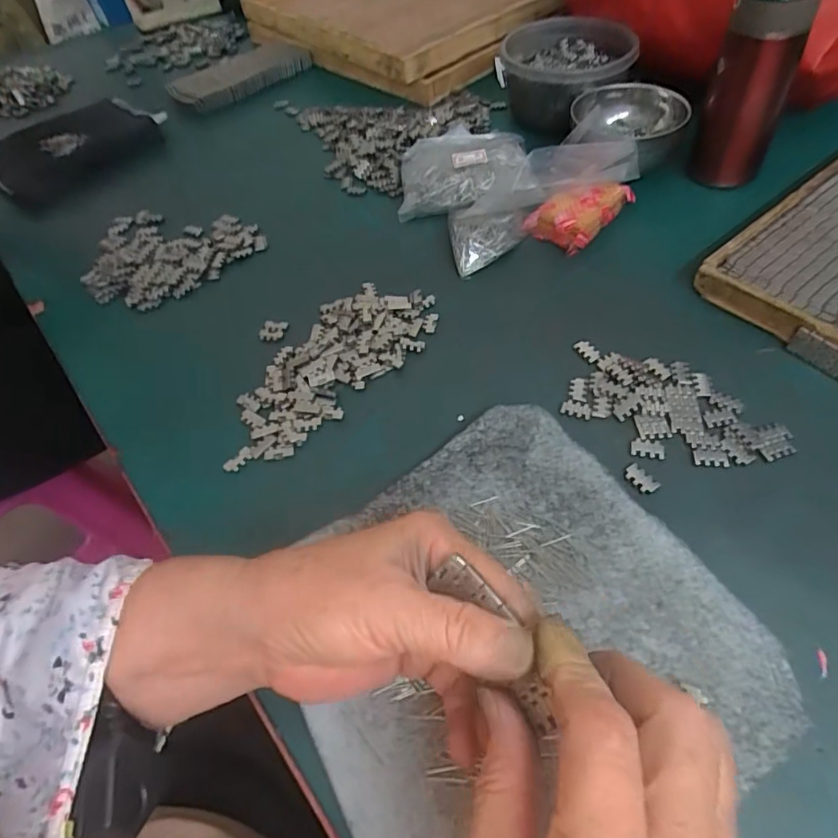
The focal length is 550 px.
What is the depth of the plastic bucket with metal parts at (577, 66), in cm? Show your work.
Edge pixels: (498, 57), (638, 57)
Actual size ≈ 15.5 cm
Size in the image = 638 − 498 = 140 px
Depth = focal length × actual size / size in the image = 550 × 15.5 / 140 = 60.9 cm
